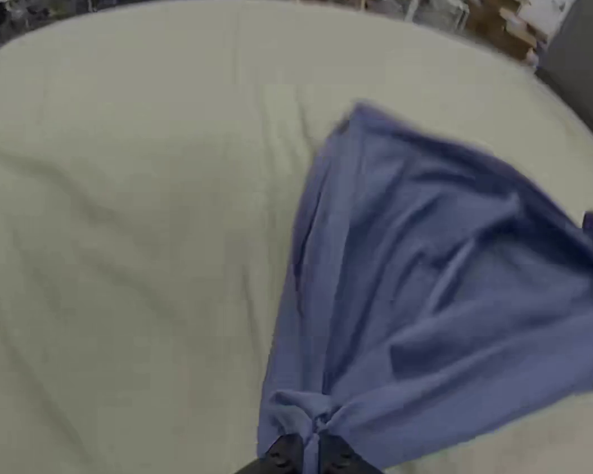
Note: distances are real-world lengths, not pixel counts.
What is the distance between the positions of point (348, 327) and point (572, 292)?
0.290m

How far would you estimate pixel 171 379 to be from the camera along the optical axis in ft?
0.608

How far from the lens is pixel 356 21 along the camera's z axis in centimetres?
75.9

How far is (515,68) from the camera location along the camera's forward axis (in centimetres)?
89.0

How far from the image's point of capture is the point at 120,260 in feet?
0.770

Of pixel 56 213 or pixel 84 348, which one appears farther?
pixel 56 213

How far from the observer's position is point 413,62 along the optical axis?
23.50 inches

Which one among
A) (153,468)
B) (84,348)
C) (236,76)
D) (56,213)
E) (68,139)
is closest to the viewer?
(153,468)

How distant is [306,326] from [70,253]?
212 mm

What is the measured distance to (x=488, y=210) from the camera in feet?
0.851

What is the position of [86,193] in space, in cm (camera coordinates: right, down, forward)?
(-20.6, -5.2, 27.5)

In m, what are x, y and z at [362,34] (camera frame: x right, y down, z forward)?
(0.146, -0.497, 0.673)

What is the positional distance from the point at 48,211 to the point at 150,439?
0.240 m

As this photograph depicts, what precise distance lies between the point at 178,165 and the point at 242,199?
8.3 centimetres

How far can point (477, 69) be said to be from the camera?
2.309 feet

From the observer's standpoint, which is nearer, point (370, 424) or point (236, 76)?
point (370, 424)

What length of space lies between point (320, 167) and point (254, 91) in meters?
0.190

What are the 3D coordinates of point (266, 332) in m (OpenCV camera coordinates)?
(-0.021, 0.064, 0.210)

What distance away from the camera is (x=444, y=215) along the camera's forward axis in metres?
0.251

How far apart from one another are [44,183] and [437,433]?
1.392 feet

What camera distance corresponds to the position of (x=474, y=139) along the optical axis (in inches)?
16.91

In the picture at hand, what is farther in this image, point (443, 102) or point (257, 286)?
point (443, 102)

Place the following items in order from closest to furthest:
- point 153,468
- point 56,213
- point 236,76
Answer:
point 153,468, point 56,213, point 236,76
